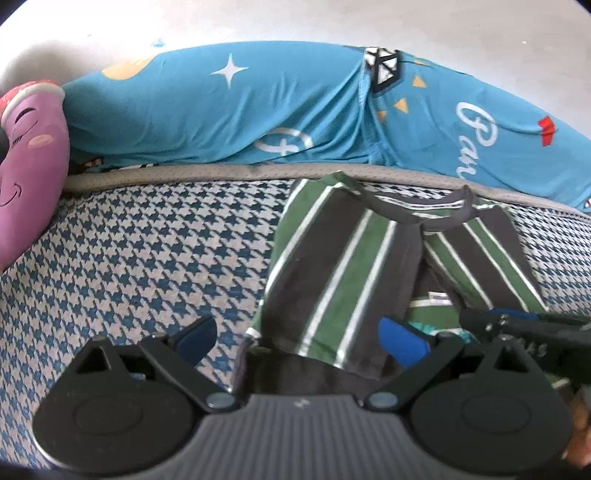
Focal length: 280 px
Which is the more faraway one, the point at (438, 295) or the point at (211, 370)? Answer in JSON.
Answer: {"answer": "point at (438, 295)"}
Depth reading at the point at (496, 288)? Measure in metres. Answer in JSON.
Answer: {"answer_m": 0.243}
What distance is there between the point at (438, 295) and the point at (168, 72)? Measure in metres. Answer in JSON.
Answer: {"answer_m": 0.434}
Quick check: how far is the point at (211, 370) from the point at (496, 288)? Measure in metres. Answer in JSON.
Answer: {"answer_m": 0.292}
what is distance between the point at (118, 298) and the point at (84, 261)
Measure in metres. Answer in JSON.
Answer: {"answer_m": 0.082}
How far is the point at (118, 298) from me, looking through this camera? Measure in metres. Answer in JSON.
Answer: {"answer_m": 0.225}
